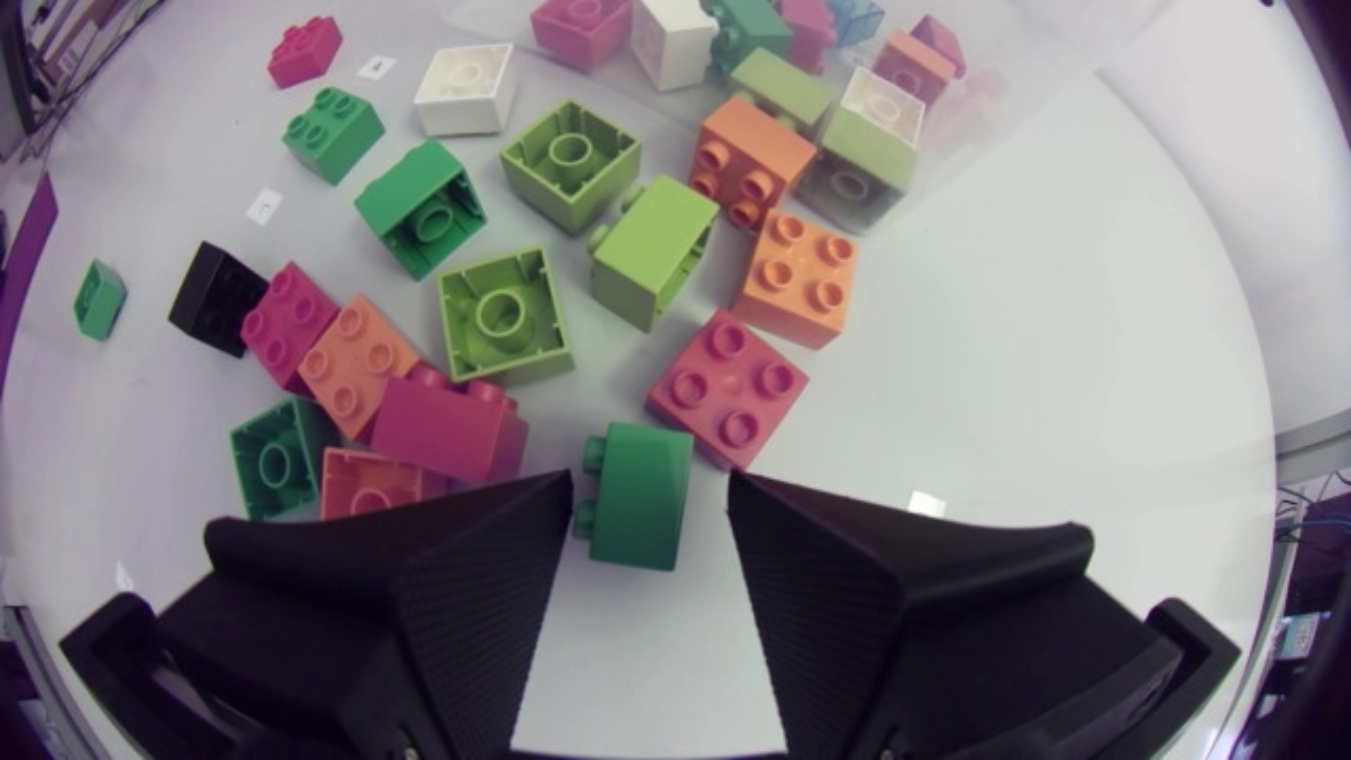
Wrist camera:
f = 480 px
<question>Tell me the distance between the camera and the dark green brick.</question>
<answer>That's 0.102 m.</answer>
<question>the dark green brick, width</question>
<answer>The dark green brick: about 0.019 m.</answer>
